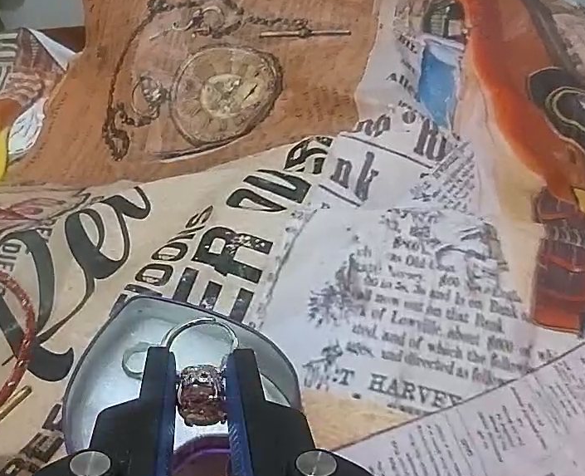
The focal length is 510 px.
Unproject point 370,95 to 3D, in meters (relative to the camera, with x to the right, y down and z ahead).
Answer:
(0.077, -0.133, 0.472)

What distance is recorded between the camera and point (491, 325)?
265 mm

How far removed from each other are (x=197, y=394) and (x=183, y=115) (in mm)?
461

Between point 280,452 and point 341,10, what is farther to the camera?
point 341,10

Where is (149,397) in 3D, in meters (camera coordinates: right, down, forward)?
(-0.027, 0.031, 0.094)

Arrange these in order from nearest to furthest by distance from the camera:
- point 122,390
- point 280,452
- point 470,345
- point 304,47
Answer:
point 280,452 < point 122,390 < point 470,345 < point 304,47

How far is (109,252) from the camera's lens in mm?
328

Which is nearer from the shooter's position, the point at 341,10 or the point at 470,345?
the point at 470,345

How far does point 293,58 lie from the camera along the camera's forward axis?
1.755ft

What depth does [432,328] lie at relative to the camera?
265 mm

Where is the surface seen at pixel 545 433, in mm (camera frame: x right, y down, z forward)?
(128, 92, 217)

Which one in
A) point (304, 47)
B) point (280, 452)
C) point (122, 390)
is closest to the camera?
point (280, 452)

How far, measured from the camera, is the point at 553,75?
559 millimetres

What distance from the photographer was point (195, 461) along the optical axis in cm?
18.9

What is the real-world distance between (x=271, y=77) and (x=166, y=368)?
47.9cm

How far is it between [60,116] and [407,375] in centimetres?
53.6

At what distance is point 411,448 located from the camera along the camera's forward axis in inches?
8.57

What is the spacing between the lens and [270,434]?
89mm

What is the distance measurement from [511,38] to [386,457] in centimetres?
58.1

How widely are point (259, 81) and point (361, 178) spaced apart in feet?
0.74

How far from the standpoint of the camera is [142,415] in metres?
0.09

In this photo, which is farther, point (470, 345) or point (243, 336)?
point (470, 345)

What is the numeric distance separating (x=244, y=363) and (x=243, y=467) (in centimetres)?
3.4
